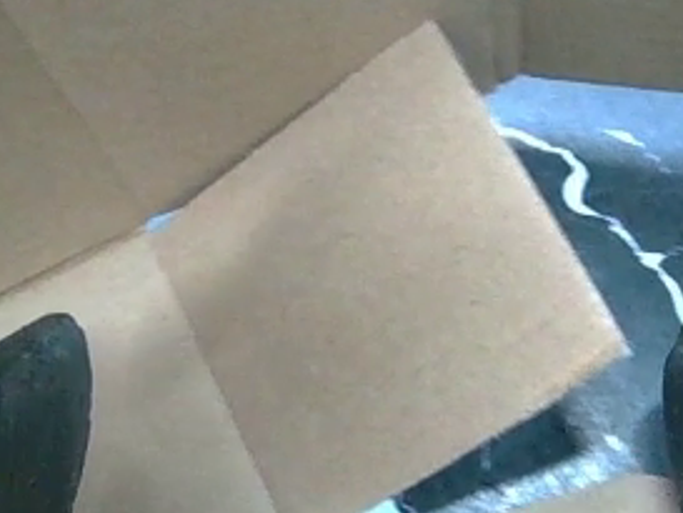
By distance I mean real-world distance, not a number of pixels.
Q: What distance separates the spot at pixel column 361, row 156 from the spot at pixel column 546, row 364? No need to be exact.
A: 4 cm
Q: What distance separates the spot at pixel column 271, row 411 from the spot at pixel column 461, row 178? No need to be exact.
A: 5 cm
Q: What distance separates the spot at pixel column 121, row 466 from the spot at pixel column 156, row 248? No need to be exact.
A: 4 cm
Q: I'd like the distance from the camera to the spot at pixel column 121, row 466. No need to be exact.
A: 17 cm
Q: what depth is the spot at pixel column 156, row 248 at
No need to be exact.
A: 18 cm
